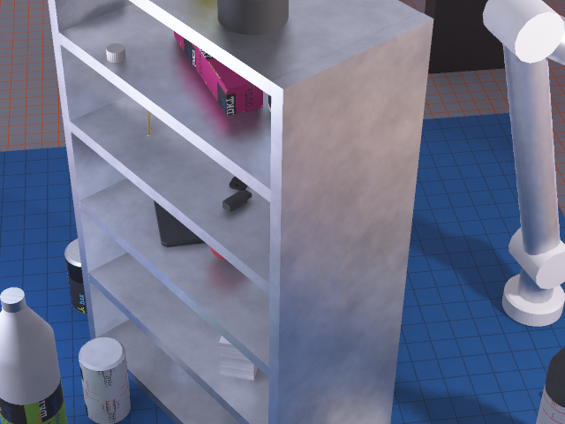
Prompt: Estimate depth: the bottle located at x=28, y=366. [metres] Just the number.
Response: 1.53

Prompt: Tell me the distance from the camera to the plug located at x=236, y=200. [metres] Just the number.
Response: 1.46

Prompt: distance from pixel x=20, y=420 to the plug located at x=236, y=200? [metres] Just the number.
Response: 0.44

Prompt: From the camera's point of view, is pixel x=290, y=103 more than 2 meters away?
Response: Nope

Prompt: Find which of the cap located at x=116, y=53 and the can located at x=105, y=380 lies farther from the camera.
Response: can

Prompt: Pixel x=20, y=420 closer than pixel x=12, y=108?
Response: Yep

